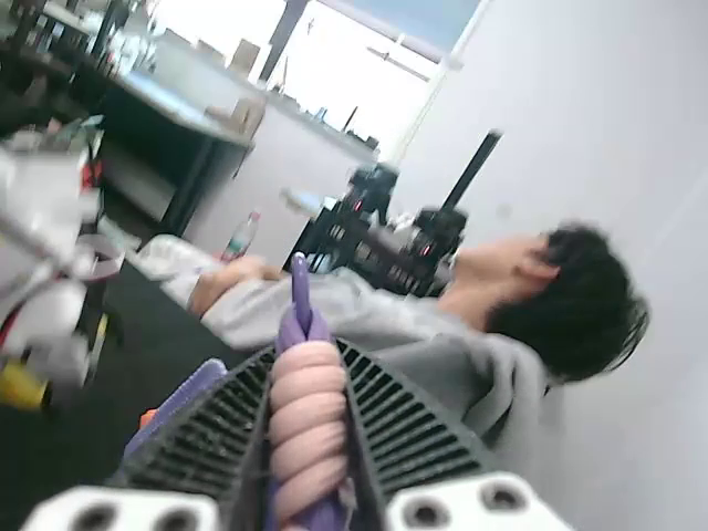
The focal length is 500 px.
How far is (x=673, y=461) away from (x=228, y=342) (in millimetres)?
1166

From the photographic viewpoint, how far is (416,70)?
1988 millimetres

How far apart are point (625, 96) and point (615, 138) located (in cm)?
14.1

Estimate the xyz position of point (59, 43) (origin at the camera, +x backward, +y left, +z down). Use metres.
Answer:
(-2.000, 1.155, -0.858)

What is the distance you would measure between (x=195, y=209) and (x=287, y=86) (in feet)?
2.379

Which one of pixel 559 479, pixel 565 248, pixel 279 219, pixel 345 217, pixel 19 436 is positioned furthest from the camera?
pixel 279 219

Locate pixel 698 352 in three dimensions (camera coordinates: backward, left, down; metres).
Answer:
(-1.374, -0.963, 0.258)

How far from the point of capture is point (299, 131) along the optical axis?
2.148 m

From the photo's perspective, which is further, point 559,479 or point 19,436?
point 559,479

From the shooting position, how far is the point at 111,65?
211.7 cm

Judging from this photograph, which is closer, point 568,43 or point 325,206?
point 325,206

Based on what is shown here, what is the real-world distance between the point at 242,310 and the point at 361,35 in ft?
5.832

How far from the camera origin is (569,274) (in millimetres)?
665

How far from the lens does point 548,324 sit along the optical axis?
2.158 feet

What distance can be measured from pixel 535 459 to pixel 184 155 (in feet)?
7.132

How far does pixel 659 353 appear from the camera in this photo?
1.483 m

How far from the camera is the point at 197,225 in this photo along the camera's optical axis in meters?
2.410

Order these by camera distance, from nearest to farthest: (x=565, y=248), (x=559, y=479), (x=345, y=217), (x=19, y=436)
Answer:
(x=19, y=436) → (x=565, y=248) → (x=345, y=217) → (x=559, y=479)

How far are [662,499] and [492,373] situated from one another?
0.955 meters

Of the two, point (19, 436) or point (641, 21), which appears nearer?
point (19, 436)

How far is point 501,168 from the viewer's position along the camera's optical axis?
73.04 inches

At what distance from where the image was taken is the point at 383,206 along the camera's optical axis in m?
1.289

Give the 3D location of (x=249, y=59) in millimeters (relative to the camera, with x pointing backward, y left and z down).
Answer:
(-2307, 454, -916)
